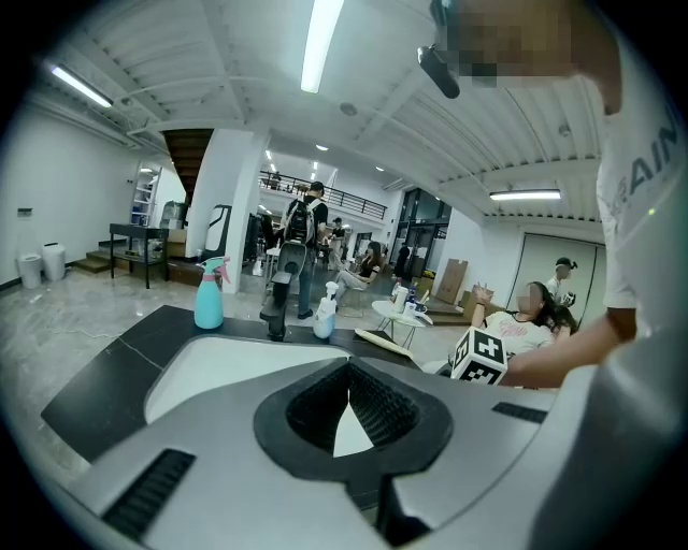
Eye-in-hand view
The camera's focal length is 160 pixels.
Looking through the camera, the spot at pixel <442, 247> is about 4.75 m away.
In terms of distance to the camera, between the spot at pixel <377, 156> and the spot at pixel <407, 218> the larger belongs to the spot at pixel <407, 218>.
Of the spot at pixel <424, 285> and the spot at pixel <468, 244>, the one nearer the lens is the spot at pixel <468, 244>.
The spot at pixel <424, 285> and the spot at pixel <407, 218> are 2.34 m apart.
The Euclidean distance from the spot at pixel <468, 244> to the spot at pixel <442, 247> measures 0.89 m.
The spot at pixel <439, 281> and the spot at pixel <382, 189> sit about 3.53 m from each other.
